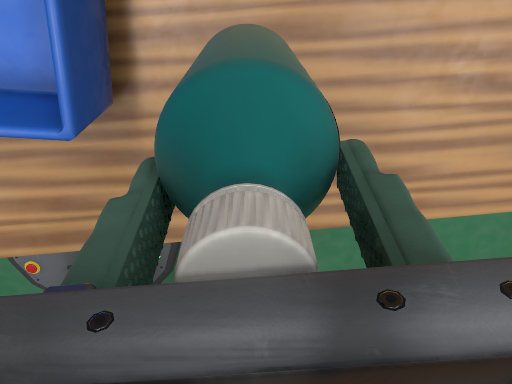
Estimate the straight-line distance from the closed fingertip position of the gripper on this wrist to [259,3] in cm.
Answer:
39.2

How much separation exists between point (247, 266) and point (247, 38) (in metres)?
0.135

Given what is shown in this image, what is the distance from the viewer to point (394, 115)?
556 millimetres

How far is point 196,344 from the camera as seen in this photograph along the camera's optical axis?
66 millimetres

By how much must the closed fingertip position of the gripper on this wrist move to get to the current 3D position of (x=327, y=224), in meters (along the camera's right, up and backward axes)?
(0.111, -0.059, -0.468)

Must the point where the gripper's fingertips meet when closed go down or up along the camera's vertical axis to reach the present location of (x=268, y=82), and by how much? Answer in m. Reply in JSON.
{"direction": "up", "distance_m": 0.025}

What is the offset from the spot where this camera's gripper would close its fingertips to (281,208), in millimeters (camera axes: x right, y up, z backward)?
(6, -12, 76)

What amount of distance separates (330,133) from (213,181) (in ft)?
0.160

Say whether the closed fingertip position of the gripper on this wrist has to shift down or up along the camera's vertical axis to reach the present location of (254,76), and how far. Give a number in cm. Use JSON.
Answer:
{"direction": "up", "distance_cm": 2.7}

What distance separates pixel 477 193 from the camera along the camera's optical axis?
613mm

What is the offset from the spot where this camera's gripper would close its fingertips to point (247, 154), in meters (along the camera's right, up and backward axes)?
(-0.001, 0.001, 0.054)

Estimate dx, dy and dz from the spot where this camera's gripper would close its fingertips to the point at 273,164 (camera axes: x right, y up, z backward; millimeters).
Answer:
(5, -1, 53)

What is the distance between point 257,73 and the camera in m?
0.129

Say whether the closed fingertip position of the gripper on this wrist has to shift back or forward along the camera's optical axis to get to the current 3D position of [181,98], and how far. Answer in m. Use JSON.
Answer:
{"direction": "back", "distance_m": 0.031}

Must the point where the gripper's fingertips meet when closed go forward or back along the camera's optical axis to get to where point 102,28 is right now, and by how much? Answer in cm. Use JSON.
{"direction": "forward", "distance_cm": 31.4}

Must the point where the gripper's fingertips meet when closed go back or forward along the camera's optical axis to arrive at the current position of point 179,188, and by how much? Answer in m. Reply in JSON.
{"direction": "back", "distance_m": 0.038}

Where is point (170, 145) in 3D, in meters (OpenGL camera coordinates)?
(-0.027, 0.015, -0.130)

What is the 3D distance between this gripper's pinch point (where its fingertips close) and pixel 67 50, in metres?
0.309

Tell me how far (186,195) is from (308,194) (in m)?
0.036

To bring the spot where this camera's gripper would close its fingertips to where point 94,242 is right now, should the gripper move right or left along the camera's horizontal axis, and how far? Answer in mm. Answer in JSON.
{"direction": "left", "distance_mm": 44}
